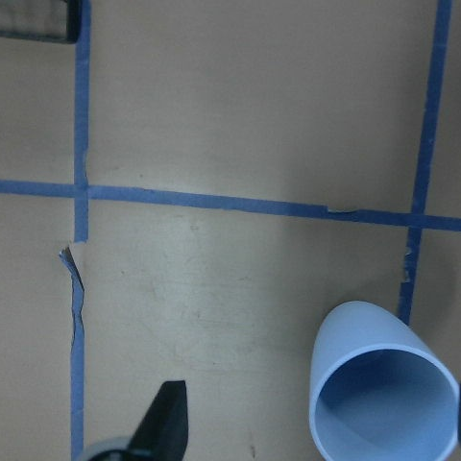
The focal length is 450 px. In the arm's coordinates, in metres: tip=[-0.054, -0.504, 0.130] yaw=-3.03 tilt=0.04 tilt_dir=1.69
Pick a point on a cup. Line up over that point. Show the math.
Cup: pixel (384, 393)
Where the gripper would land: (303, 276)
Gap right in the image ≈ 0.052 m
Gap up in the image ≈ -0.074 m
Image right, in the arm's axes = (cos(yaw), sin(yaw)) = (cos(-3.03), sin(-3.03)) = (-0.994, -0.111)
Image up, in the arm's axes = (-sin(yaw), cos(yaw)) = (0.111, -0.994)
Move = gap right × image right + gap up × image up = 0.052 × (-0.994, -0.111) + (-0.074) × (0.111, -0.994) = (-0.060, 0.068) m
Goal = tip + move = (-0.054, -0.504) + (-0.060, 0.068) = (-0.114, -0.436) m
Distance to move = √((-0.060)² + 0.068²) = 0.091 m
Lined up already (within 0.02 m)? 0.091 ≥ 0.02, so no
